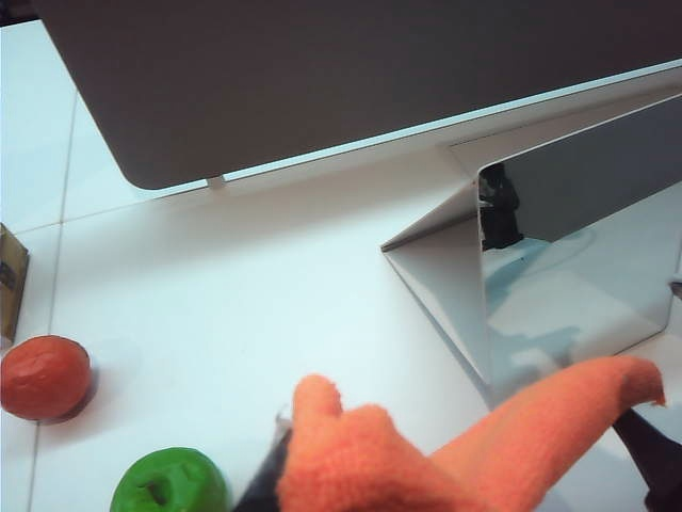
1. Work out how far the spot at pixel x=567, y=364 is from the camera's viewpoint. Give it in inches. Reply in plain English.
17.2 inches.
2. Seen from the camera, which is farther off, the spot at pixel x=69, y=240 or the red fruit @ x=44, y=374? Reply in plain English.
The spot at pixel x=69, y=240 is the more distant one.
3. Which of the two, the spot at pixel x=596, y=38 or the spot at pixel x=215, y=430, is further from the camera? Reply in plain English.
The spot at pixel x=596, y=38 lies farther out.
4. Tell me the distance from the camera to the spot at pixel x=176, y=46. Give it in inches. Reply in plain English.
19.9 inches from the camera.
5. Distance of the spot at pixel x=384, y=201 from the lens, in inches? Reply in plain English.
Approximately 24.4 inches.
